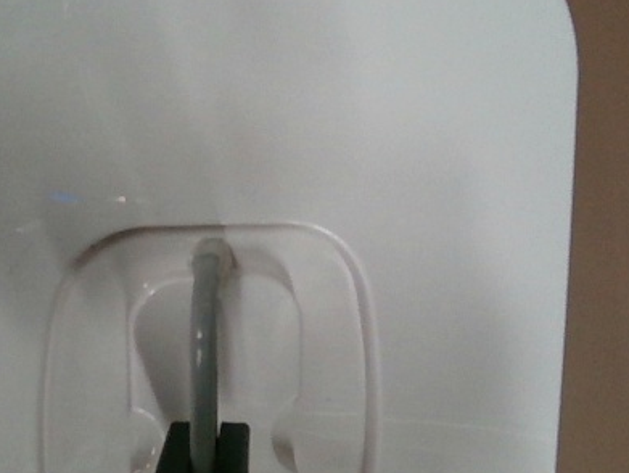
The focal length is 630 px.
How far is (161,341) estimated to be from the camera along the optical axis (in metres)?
0.171

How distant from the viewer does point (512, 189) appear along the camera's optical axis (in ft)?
0.627

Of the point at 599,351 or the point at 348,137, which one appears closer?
the point at 348,137

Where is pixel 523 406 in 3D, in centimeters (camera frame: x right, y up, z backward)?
(6.5, -5.3, -20.2)

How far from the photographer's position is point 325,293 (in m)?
0.185

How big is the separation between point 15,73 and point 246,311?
90 millimetres

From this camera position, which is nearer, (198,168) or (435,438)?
(198,168)

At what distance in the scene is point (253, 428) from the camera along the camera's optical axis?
0.601ft

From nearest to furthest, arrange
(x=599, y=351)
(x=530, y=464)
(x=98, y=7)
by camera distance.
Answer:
1. (x=98, y=7)
2. (x=530, y=464)
3. (x=599, y=351)

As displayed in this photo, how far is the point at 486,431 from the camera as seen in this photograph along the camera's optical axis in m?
0.200

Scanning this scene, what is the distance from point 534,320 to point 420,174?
5.9 centimetres

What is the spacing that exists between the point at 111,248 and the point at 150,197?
1.8 centimetres

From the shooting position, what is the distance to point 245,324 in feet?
0.592

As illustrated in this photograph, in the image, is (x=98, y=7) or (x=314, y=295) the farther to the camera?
(x=314, y=295)

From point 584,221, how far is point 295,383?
0.400 metres

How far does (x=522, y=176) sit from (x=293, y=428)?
0.101m

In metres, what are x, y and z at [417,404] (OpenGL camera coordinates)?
(0.031, -0.051, -0.194)

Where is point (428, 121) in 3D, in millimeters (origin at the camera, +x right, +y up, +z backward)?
(32, 33, -183)

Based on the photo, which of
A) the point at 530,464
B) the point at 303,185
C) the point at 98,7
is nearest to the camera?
the point at 98,7

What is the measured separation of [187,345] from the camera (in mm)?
172

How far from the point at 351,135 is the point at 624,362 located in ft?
1.596

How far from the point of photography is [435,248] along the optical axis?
0.189 meters

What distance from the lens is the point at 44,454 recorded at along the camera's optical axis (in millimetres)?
166
